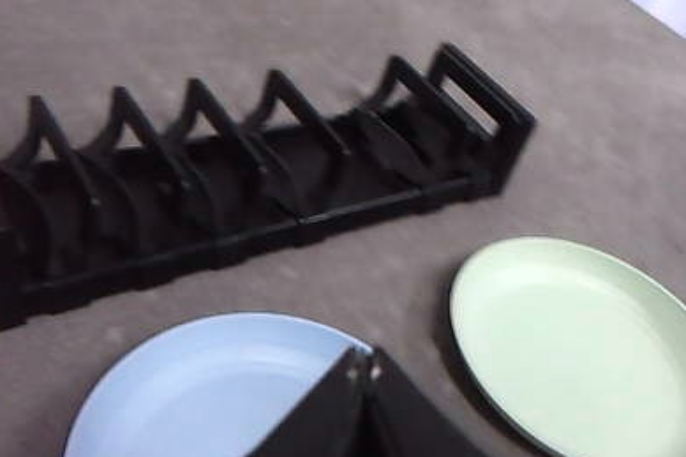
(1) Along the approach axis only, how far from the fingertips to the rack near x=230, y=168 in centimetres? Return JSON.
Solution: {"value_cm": 41.2}
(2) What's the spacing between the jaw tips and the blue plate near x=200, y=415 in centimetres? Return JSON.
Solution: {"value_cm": 32.9}
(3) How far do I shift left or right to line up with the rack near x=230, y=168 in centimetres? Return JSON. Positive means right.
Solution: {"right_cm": -9.3}
